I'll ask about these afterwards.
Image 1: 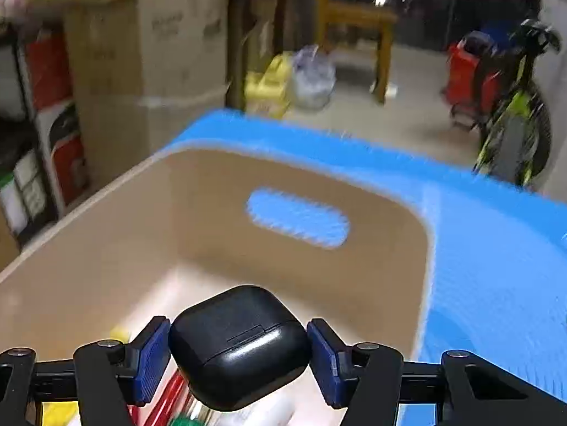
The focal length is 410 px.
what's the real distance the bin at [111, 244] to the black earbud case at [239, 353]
Approximately 0.19 meters.

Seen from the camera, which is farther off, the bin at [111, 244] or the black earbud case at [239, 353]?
The bin is further away.

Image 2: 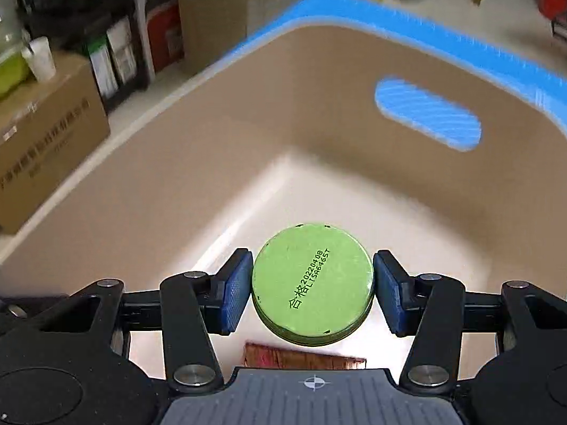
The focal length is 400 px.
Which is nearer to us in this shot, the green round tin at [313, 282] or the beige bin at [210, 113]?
Going with the green round tin.

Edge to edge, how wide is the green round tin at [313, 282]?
I'd say 0.04 meters.

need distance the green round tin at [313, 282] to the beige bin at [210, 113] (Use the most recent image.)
Roughly 0.13 meters in a straight line.

